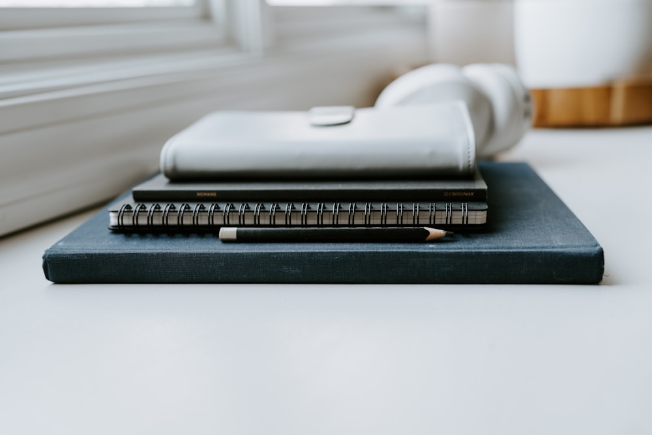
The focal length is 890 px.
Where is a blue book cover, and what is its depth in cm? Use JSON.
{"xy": [458, 256], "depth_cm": 45.6}
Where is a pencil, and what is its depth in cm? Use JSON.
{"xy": [331, 235], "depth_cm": 47.3}
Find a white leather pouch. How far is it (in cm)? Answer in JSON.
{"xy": [325, 144], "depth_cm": 50.9}
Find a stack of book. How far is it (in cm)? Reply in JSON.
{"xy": [336, 202], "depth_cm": 49.5}
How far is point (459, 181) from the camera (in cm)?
49.8
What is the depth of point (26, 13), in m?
0.635
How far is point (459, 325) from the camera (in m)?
0.426
